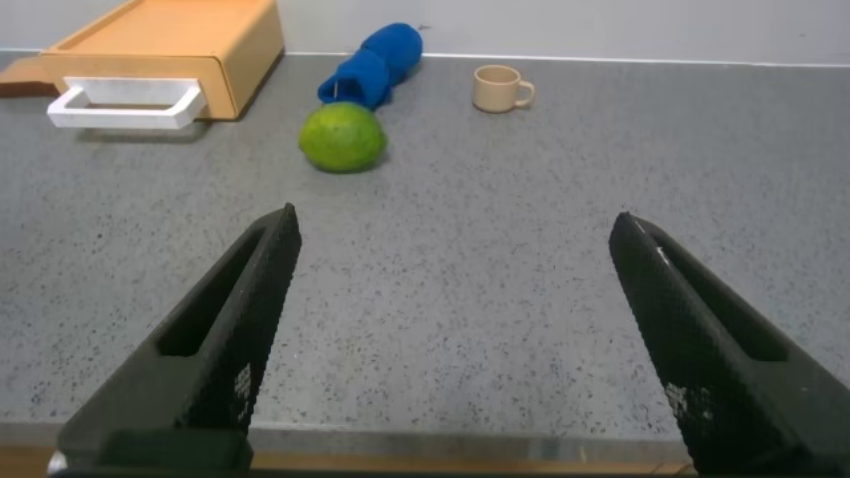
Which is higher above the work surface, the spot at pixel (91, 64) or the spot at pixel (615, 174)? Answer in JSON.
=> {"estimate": "spot at pixel (91, 64)"}
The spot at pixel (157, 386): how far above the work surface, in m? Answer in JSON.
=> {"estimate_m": 0.192}
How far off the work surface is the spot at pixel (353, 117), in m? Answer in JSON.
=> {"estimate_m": 0.056}
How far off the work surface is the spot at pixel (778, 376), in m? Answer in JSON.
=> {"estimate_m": 0.192}
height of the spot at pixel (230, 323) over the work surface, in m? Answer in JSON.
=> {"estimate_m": 0.189}
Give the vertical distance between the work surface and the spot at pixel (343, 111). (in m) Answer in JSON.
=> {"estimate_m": 0.059}
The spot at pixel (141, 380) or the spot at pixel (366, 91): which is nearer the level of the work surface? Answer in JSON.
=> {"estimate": "spot at pixel (366, 91)"}
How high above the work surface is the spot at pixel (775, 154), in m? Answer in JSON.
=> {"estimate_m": 0.000}
